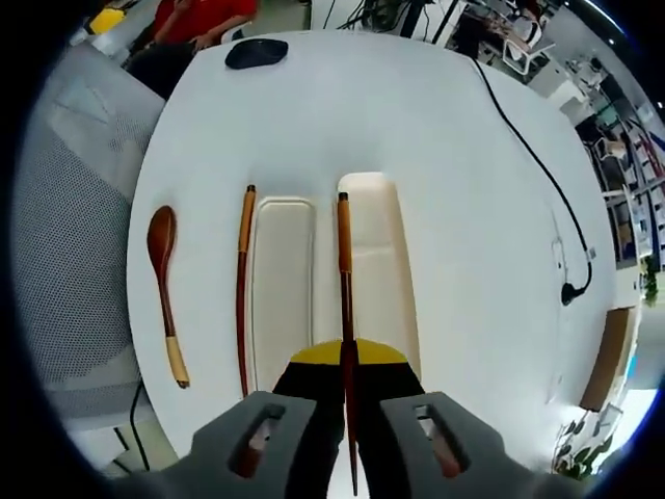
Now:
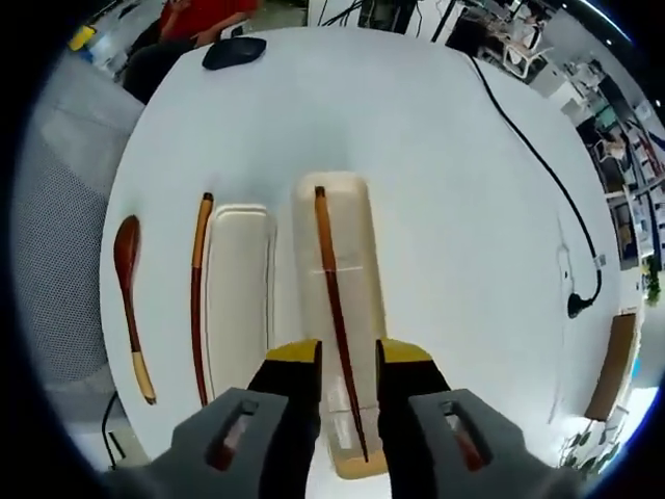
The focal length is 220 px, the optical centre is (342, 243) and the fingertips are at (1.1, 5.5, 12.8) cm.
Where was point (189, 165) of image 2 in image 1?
[224, 159]
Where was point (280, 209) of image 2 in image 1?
[321, 202]
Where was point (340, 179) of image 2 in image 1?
[369, 179]
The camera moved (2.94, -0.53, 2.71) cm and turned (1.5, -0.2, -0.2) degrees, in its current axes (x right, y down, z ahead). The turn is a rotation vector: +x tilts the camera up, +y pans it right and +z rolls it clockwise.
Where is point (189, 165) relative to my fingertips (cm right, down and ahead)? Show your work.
Same point in image 1: (224, 159)
Lens distortion: too large to triangulate
Depth by eye: about 16.5 cm
Right of the camera: about -14.8 cm
Down from the camera: about -7.6 cm
Offset = (right, down, depth) - fingertips = (-14.8, -7.6, 16.5) - (1.1, 5.5, 12.8) = (-15.9, -13.1, 3.7) cm
Between the fingers? no
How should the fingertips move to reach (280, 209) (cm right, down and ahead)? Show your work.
Same point in image 1: (321, 202)
Lens distortion: small
Without the rotation = (321, 202) rotated by (-1.5, 0.2, 0.2) degrees = (322, 208)
Disparity in x = 322 - 280 = 42 px
Pixels from centre = 322 - 342 = -20 px
Depth = (focal length * move right - pixels from centre * move ahead) / disparity = (220 * 2.94 - (-20) * 2.71) / 42 = (646.8 - (-54.2)) / 42 = 701 / 42 = 16.7 cm
Right of the camera: about -5.0 cm
Down from the camera: about -2.7 cm
Offset = (right, down, depth) - fingertips = (-5.0, -2.7, 16.7) - (1.1, 5.5, 12.8) = (-6.1, -8.2, 3.9) cm
Between the fingers? no
